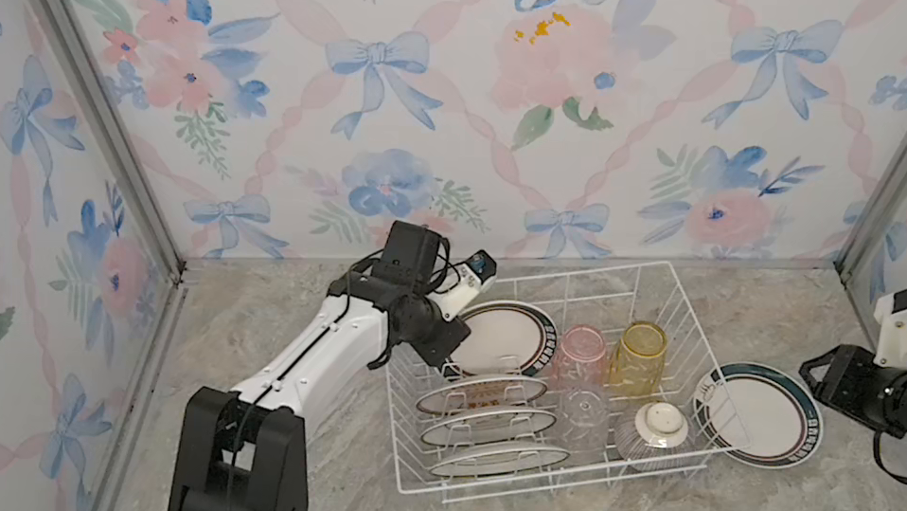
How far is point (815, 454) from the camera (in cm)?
98.0
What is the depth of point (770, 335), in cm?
113.7
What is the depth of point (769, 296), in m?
1.188
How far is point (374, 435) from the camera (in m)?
1.016
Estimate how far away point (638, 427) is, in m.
0.952
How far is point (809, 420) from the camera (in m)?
1.020
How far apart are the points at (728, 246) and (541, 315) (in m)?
0.480
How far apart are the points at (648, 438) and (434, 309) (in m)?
0.343
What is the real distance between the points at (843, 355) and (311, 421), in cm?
53.0
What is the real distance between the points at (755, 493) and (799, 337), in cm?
30.7
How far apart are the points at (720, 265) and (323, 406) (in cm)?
88.6
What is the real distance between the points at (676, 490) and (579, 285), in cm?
39.6
